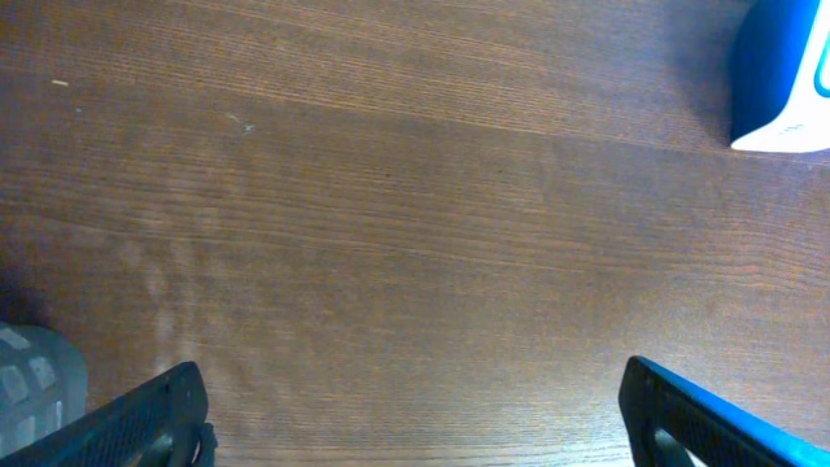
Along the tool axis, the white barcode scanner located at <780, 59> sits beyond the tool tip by 0.255 m.
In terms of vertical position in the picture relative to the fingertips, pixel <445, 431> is further down.
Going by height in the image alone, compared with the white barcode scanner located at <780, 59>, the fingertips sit lower.
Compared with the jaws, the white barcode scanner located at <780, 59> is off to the right.
